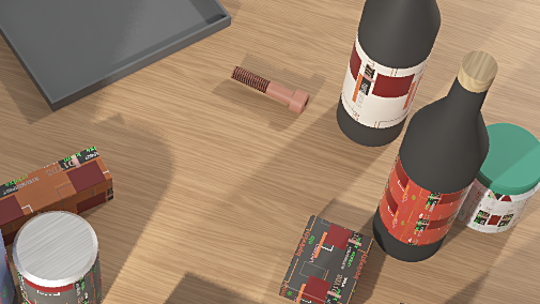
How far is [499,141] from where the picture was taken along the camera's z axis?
110.6 cm

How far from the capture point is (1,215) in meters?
1.074

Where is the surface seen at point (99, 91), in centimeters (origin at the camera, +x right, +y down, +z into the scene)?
(-18.3, -6.5, 120.7)

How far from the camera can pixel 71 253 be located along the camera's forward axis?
39.02 inches

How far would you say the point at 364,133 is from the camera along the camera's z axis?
3.878 ft

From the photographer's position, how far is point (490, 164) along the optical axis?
1091mm

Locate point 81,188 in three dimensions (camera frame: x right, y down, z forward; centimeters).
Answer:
(-18.3, 3.6, 109.6)

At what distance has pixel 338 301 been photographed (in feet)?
3.543

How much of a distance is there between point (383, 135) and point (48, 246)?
383 mm

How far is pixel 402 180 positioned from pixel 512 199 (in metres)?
0.137

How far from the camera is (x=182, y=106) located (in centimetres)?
120.7

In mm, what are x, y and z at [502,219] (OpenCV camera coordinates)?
(237, 70, 1130)

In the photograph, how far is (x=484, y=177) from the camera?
1084mm

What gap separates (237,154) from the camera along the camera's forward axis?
46.58 inches
